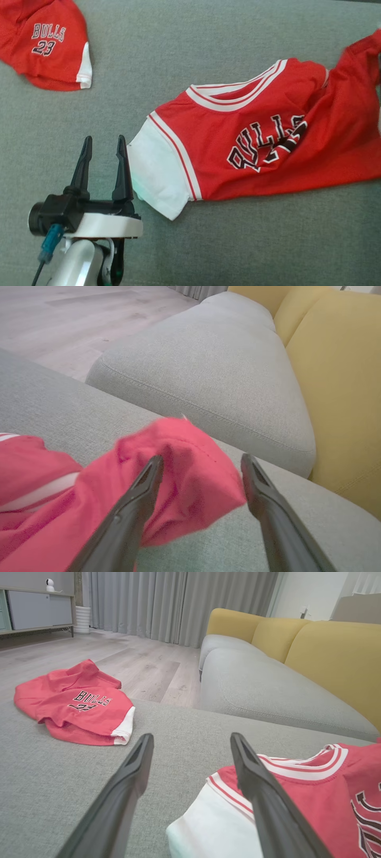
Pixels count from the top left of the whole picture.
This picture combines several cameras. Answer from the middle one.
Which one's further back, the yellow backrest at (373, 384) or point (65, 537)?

The yellow backrest at (373, 384).

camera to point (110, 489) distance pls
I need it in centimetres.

11.6 cm.

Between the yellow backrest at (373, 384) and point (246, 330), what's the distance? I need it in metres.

0.576 m.

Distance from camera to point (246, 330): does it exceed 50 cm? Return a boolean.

True

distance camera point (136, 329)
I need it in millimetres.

1489 mm.

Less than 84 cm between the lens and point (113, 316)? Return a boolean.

False

